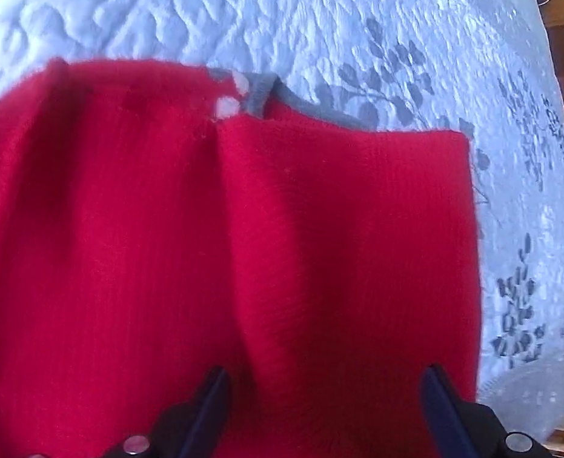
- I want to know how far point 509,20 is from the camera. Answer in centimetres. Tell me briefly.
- From where the picture was taken, point 509,20 is about 48.7 centimeters away.
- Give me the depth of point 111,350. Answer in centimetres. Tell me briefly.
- From where the picture was taken, point 111,350 is about 11.4 centimeters away.
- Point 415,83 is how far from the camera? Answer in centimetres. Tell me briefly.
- Along the camera's viewing axis, point 415,83 is 29.7 centimeters out.
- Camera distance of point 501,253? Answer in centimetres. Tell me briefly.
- Point 501,253 appears at a camera distance of 34.0 centimeters.
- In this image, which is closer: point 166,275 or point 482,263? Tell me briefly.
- Of point 166,275 and point 482,263, the camera is closer to point 166,275.
